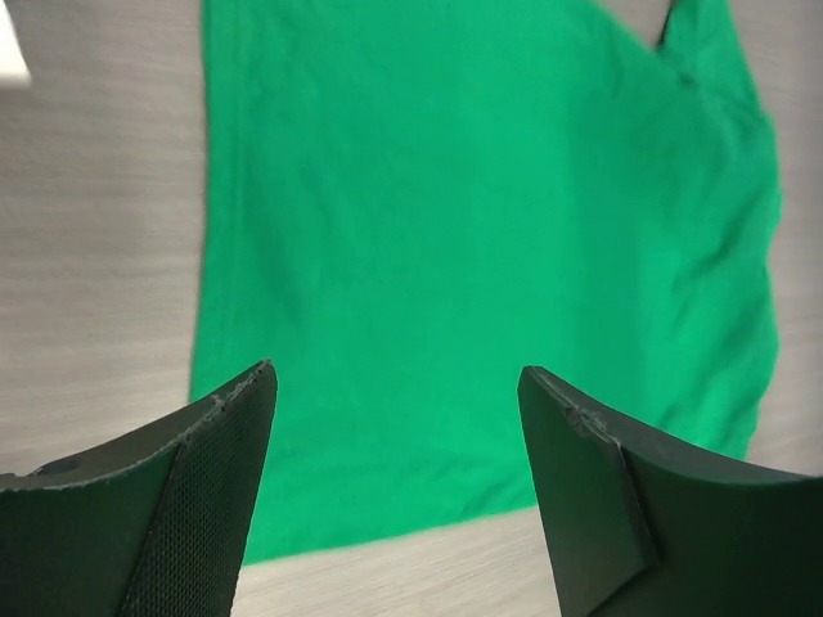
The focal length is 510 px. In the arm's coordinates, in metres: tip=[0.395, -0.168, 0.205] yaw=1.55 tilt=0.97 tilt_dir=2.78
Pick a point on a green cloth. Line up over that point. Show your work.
Green cloth: pixel (467, 192)
Where the gripper would land: (270, 345)
Gap right in the image ~ 0.145 m
Gap up in the image ~ 0.113 m
Image right, in the arm's axes = (cos(yaw), sin(yaw)) = (cos(1.55), sin(1.55)) = (0.021, 1.000)
Image up, in the arm's axes = (-sin(yaw), cos(yaw)) = (-1.000, 0.021)
Move = gap right * image right + gap up * image up = 0.145 * (0.021, 1.000) + 0.113 * (-1.000, 0.021) = (-0.110, 0.147) m
Target = tip + move = (0.395, -0.168) + (-0.110, 0.147) = (0.285, -0.021) m
Length of the move = sqrt((-0.110)**2 + 0.147**2) = 0.184 m
Lined up to begin with (within 0.02 m)? 0.184 >= 0.02, so no
